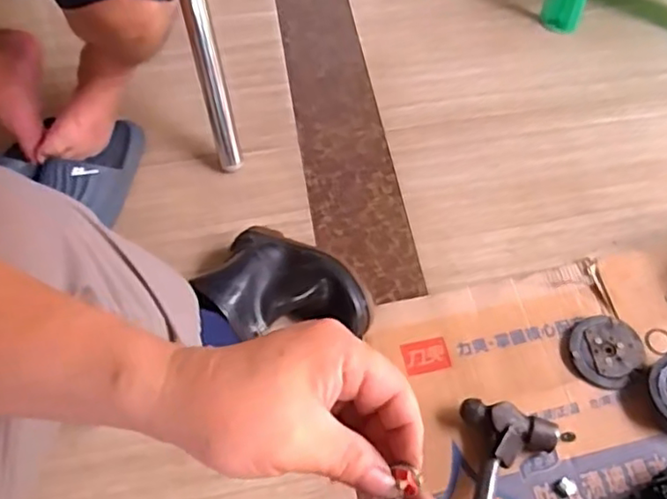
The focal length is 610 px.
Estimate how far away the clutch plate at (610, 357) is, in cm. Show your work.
Opposite edges: (566, 352), (646, 353)
Actual size ≈ 11.1 cm
Size in pixels = √((646 - 566)² + (353 - 352)²) = 80 px
Depth = focal length × actual size / size in pixels = 610 × 11.1 / 80 = 84.6 cm
